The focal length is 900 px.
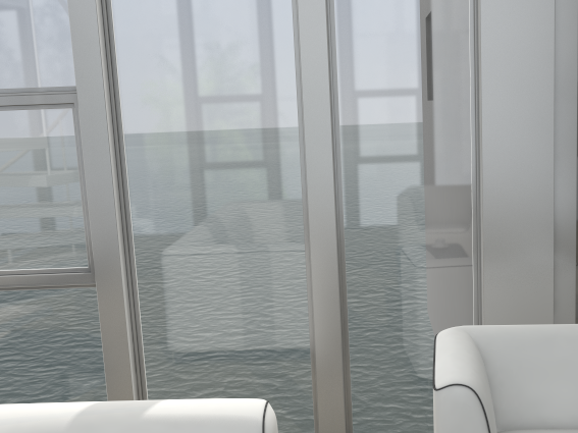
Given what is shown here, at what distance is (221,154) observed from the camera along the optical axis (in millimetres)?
3907

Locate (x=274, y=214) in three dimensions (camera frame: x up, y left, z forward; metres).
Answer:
(0.01, 0.06, 3.92)

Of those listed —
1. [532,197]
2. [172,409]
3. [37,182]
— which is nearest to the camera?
[172,409]

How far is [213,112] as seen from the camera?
12.8ft

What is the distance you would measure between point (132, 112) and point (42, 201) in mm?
550

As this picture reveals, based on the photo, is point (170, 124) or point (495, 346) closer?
point (495, 346)

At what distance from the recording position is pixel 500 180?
3.71 metres

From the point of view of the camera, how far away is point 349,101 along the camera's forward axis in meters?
3.83

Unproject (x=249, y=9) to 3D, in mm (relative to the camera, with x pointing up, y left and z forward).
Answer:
(847, 158, 3820)

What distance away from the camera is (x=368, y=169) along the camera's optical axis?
386 centimetres

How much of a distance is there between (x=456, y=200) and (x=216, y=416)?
176 centimetres

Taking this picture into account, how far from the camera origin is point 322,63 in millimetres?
3709

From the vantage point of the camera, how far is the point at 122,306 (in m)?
3.91

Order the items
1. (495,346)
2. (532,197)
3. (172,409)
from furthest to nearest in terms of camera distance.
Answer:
(532,197) > (495,346) > (172,409)

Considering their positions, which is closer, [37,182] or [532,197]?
[532,197]

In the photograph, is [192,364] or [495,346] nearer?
[495,346]

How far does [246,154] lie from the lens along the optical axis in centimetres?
390

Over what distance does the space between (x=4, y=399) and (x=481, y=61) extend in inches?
101

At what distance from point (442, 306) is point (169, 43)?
5.26ft

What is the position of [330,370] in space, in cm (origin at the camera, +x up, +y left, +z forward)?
(-66, -18, 387)

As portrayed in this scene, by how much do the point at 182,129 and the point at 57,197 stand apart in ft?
2.02

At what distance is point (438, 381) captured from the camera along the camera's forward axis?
2.67 meters

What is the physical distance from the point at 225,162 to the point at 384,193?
689mm
